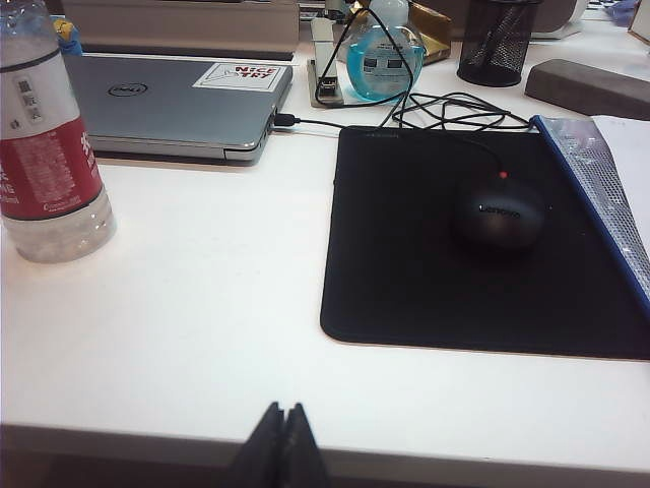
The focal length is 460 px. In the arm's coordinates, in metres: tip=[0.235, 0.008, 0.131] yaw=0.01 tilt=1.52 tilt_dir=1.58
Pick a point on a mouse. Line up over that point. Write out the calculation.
Mouse: pixel (498, 216)
Where the gripper would land: below the image
Error right in the image ≈ 0.116 m
Error up in the image ≈ 0.204 m
Image right, in the arm's axes = (cos(yaw), sin(yaw)) = (cos(0.01), sin(0.01)) = (1.000, 0.010)
Image up, in the arm's axes = (-sin(yaw), cos(yaw)) = (-0.010, 1.000)
Move = error right × image right + error up × image up = 0.116 × (1.000, 0.010) + 0.204 × (-0.010, 1.000) = (0.114, 0.205) m
New position = tip + move = (0.235, 0.008) + (0.114, 0.205) = (0.349, 0.213) m
Distance to move = √(0.114² + 0.205²) = 0.235 m
Lined up to begin with (within 0.02 m)? 0.235 ≥ 0.02, so no
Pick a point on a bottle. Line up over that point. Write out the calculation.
Bottle: pixel (46, 153)
Where the gripper would land: below the image
Error right in the image ≈ -0.157 m
Error up in the image ≈ 0.187 m
Image right, in the arm's axes = (cos(yaw), sin(yaw)) = (cos(0.01), sin(0.01)) = (1.000, 0.010)
Image up, in the arm's axes = (-sin(yaw), cos(yaw)) = (-0.010, 1.000)
Move = error right × image right + error up × image up = -0.157 × (1.000, 0.010) + 0.187 × (-0.010, 1.000) = (-0.159, 0.185) m
New position = tip + move = (0.235, 0.008) + (-0.159, 0.185) = (0.076, 0.193) m
Distance to move = √((-0.159)² + 0.185²) = 0.244 m
Lined up to begin with (within 0.02 m)? 0.244 ≥ 0.02, so no
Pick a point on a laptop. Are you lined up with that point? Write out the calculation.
Laptop: pixel (168, 102)
Where the gripper would land: below the image
Error right in the image ≈ -0.164 m
Error up in the image ≈ 0.409 m
Image right, in the arm's axes = (cos(yaw), sin(yaw)) = (cos(0.01), sin(0.01)) = (1.000, 0.010)
Image up, in the arm's axes = (-sin(yaw), cos(yaw)) = (-0.010, 1.000)
Move = error right × image right + error up × image up = -0.164 × (1.000, 0.010) + 0.409 × (-0.010, 1.000) = (-0.168, 0.407) m
New position = tip + move = (0.235, 0.008) + (-0.168, 0.407) = (0.067, 0.415) m
Distance to move = √((-0.168)² + 0.407²) = 0.440 m
Lined up (within 0.02 m)? 0.440 ≥ 0.02, so no
